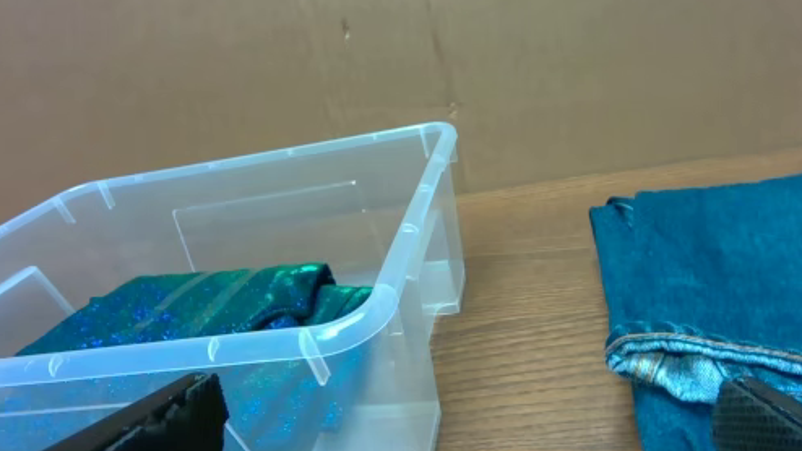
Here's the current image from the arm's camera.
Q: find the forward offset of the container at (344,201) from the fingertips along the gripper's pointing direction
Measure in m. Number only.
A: 0.368
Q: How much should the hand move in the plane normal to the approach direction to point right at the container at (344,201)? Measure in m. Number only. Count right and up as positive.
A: (-0.114, -0.121)
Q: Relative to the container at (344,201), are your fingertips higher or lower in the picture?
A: lower
